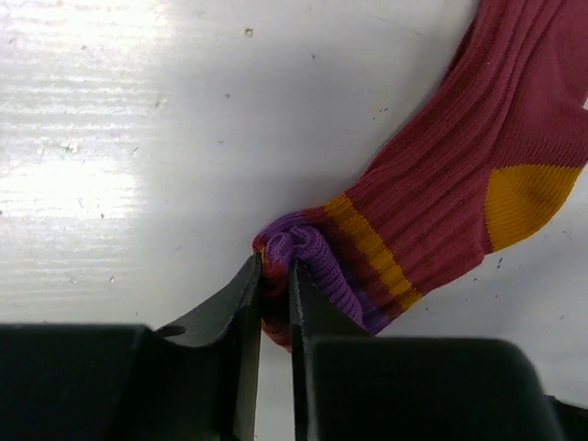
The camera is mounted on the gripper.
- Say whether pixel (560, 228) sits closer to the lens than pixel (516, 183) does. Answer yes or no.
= No.
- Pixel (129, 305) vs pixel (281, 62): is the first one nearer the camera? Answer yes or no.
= No.
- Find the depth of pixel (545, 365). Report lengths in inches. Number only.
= 9.4
